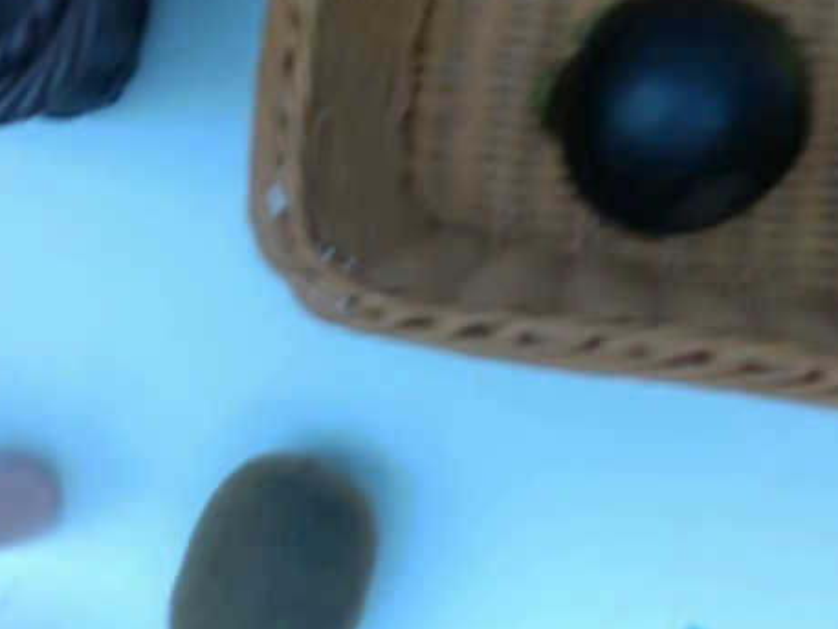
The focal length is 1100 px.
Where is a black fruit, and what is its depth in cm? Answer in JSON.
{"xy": [677, 112], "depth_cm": 26.2}
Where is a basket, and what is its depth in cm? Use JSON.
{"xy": [420, 213], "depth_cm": 32.8}
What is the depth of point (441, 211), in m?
0.333
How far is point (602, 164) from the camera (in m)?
0.276
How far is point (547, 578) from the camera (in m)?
0.347
